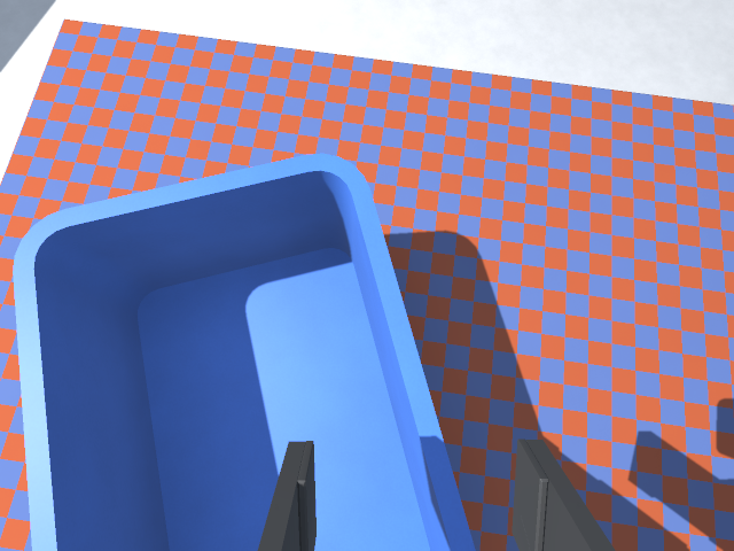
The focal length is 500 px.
Is the separation between the bin seen at (225,369) and the camera under 0.094 m? -> No
Is the separation between pixel (150,33) and the camera under 0.18 m? -> No
Is the separation between pixel (278,55) and the camera under 0.2 m? -> No
Is the separation between pixel (651,313) and the camera under 0.5 m? -> Yes
Is the separation between pixel (273,170) and the camera under 0.3 m? -> Yes
Is the separation between pixel (92,263) and the camera under 0.4 m? -> Yes
What's the camera's distance to pixel (567,310)? -> Around 0.247 m
